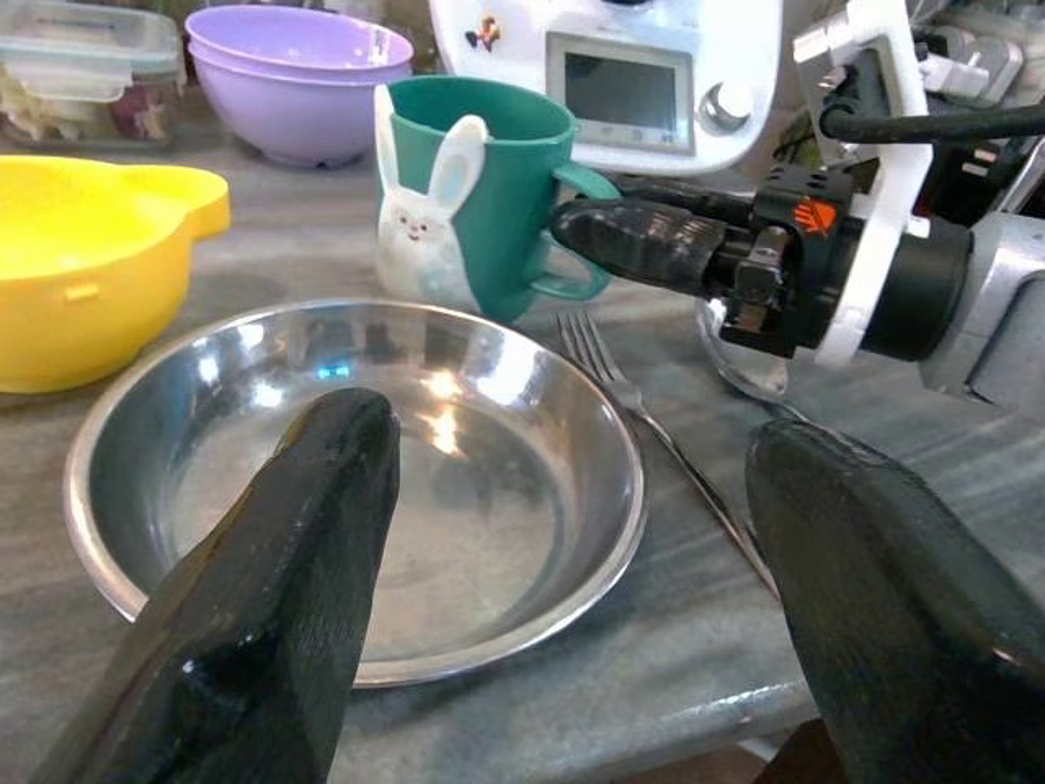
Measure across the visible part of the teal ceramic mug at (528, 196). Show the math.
Real span ≈ 9.2 cm
Edge pixels: (381, 200), (618, 195)
Span in the image = √((618 − 381)² + (200 − 195)²) = 237 px
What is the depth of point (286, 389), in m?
0.230
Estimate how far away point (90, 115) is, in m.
0.393
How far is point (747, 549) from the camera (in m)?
0.222
